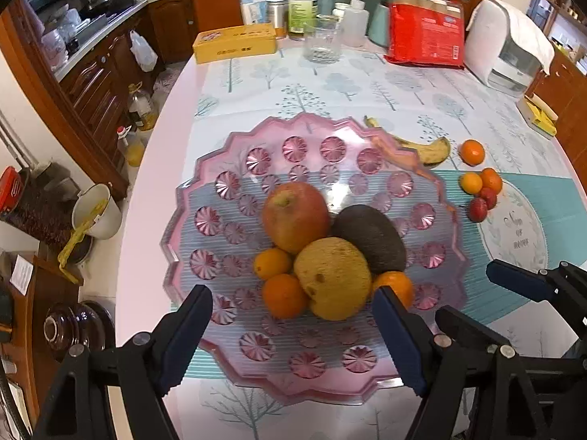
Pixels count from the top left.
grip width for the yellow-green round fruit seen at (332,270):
5.4 centimetres
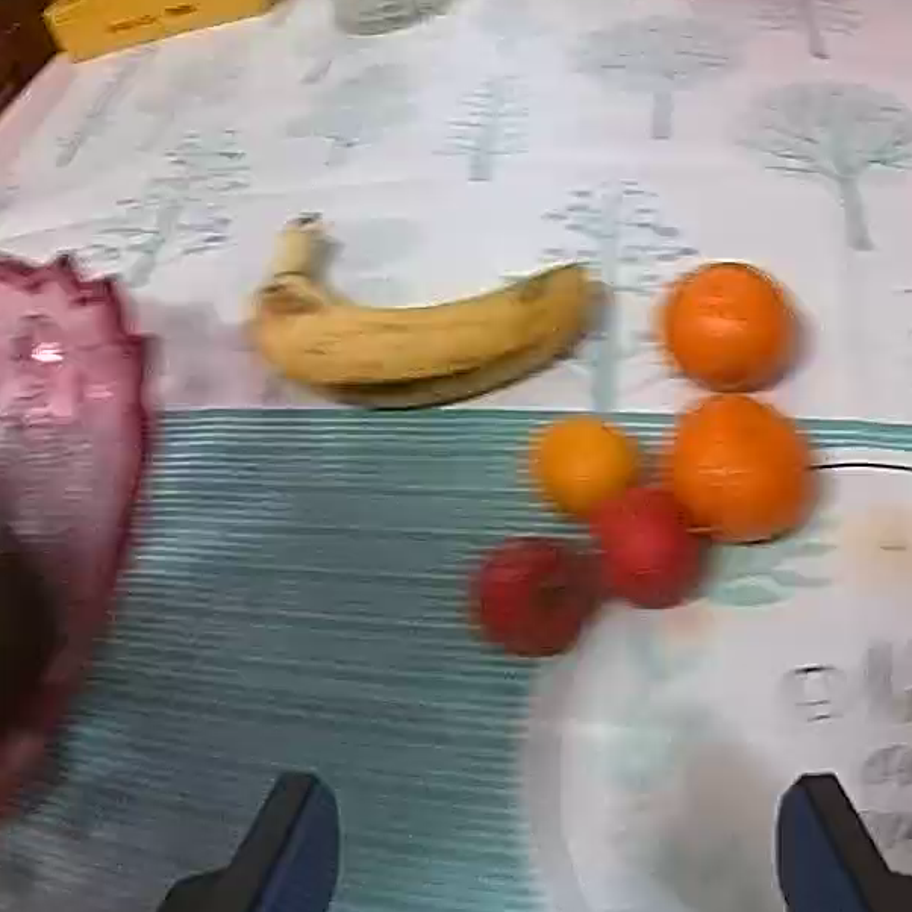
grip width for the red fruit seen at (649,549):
2.9 centimetres
